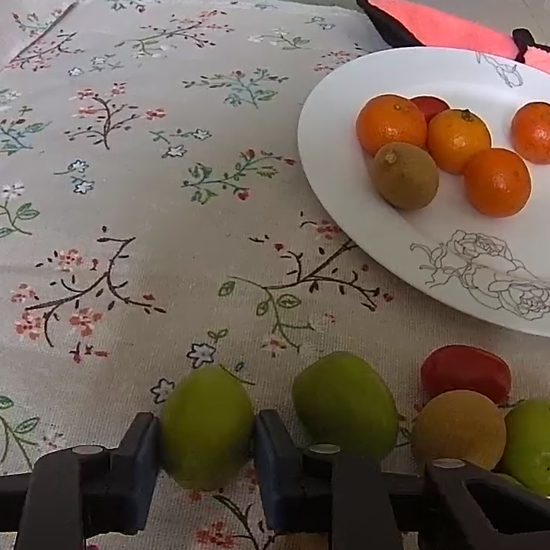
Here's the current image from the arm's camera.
Question: What width must the gripper clear to close on the green fruit at (344, 400)?
Answer: Looks like 0.026 m.

Question: Which is more close to camera, the green fruit at (344, 400) or the orange at (496, 173)?
Answer: The green fruit, it seems.

Question: If I'm looking through this camera, how far away is the small red tomato at (458, 366)?
Answer: I'd say 0.166 m.

